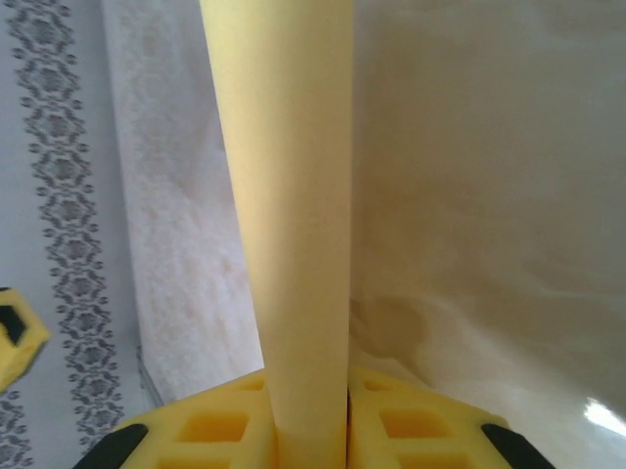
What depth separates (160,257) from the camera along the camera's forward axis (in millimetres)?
420

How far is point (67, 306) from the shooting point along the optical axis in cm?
58.3

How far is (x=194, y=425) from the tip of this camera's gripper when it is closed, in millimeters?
33

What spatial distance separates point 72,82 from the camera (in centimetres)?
53.0

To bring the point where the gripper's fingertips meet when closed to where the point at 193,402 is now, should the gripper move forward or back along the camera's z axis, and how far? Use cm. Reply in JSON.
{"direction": "back", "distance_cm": 2.2}

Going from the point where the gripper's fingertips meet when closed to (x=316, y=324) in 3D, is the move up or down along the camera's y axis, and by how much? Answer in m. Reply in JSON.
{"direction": "up", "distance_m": 0.022}

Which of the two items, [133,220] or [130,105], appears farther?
[133,220]

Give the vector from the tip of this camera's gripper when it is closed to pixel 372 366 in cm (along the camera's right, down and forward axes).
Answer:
(2.2, 1.5, 5.6)

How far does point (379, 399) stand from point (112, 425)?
75.1 cm

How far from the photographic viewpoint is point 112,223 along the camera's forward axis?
0.594m

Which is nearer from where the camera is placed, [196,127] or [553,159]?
[553,159]

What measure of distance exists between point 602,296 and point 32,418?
2.487 ft

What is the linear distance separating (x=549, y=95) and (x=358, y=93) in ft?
0.211

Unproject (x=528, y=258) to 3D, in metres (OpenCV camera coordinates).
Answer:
(0.053, 0.005, 0.094)

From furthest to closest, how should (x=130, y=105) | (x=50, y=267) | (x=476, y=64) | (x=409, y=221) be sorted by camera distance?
(x=50, y=267)
(x=130, y=105)
(x=409, y=221)
(x=476, y=64)

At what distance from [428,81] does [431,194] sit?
0.107 ft

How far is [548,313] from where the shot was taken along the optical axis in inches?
3.63

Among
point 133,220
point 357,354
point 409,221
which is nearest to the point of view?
point 409,221

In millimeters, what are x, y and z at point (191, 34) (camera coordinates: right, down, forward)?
(-82, -137, 255)

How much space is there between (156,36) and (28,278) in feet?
1.395

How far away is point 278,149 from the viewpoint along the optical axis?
5.1 cm

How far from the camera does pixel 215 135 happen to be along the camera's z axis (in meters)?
0.245

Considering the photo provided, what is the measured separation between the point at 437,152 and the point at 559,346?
0.195 ft

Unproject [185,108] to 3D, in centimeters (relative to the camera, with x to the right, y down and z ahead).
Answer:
(-9.5, -9.7, 28.5)

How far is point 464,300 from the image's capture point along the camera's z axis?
0.111 m

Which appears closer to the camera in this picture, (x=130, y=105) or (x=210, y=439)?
(x=210, y=439)

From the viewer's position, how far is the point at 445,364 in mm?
120
